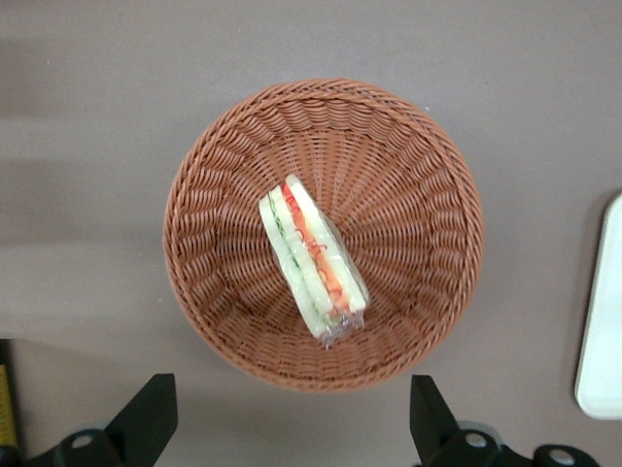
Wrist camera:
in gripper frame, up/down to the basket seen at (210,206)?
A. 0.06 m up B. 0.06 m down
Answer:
A.
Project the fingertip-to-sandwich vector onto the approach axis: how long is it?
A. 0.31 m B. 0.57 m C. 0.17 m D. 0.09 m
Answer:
C.
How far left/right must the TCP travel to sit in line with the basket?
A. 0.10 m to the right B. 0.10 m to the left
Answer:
B.
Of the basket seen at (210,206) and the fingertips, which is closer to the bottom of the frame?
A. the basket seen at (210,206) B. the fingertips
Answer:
B.
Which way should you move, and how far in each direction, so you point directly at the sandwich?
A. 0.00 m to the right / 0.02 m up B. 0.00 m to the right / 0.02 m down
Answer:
A.
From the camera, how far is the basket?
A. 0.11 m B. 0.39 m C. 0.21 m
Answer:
B.
